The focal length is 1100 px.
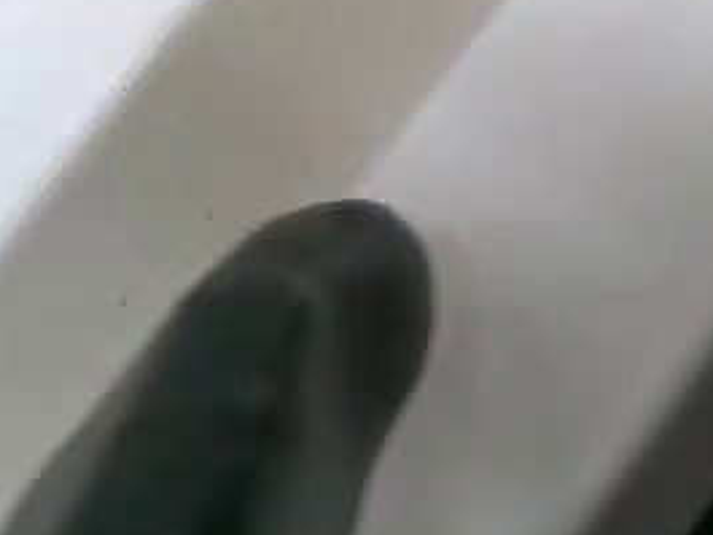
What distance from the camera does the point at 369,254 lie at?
8.2cm

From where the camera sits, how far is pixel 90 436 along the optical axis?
66 mm

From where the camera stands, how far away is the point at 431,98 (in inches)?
5.73

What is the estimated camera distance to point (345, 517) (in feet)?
0.242

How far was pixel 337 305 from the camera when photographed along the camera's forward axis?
0.248 ft

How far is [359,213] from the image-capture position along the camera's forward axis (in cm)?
8.9
